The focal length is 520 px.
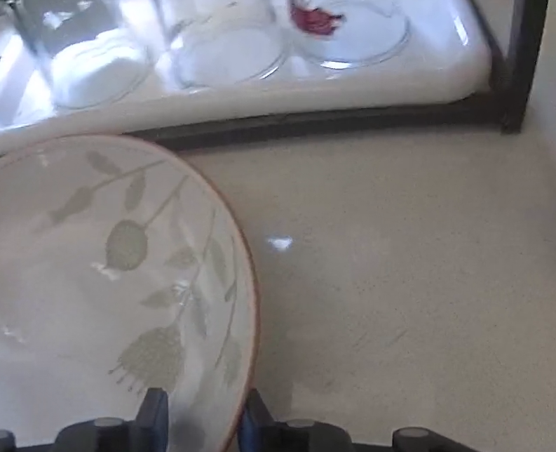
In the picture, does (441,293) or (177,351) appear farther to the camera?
(441,293)

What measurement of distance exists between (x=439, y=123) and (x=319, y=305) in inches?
4.21

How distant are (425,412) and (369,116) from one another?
0.431ft

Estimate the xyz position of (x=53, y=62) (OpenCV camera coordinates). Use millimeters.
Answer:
(-129, -100, 275)

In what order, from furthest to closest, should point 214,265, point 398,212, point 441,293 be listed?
point 398,212
point 441,293
point 214,265

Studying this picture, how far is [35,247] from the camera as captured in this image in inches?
7.85

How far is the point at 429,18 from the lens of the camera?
0.249m

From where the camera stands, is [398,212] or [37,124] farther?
[37,124]

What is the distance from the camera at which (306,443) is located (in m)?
0.091

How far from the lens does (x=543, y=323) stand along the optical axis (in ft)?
0.586

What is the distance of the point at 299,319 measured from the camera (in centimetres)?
19.5

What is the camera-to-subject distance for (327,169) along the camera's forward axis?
0.753ft

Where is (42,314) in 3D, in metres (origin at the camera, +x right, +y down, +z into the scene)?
(-0.093, 0.034, 0.188)

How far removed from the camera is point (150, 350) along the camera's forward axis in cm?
17.2

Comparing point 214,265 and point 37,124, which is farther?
point 37,124

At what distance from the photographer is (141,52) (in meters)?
0.281

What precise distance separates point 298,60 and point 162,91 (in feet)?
0.247

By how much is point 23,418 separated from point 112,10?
0.217 metres

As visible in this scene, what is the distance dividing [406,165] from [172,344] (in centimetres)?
12.7

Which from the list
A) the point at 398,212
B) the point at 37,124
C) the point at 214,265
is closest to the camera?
the point at 214,265

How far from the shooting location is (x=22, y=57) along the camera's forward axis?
29.6 cm

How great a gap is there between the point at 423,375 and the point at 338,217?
74 mm

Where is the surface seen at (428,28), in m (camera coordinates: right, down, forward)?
(0.080, -0.101, 0.245)
